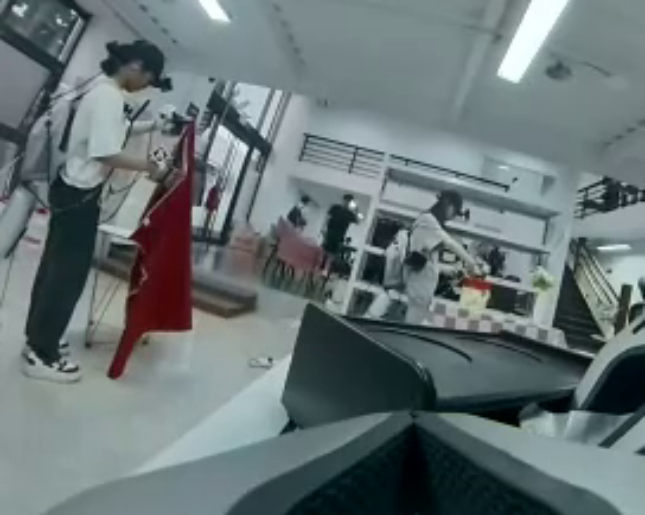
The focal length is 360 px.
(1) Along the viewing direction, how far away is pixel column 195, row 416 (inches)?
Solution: Approximately 69.0 inches
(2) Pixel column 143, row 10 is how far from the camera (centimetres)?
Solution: Approximately 365.1 centimetres
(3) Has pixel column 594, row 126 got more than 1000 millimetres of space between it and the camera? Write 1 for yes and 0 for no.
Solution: 1
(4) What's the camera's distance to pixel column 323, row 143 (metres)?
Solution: Approximately 4.862 metres
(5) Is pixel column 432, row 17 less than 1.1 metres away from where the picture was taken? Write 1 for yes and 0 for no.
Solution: 0
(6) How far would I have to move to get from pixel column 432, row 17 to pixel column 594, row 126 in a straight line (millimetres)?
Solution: Approximately 2244 millimetres
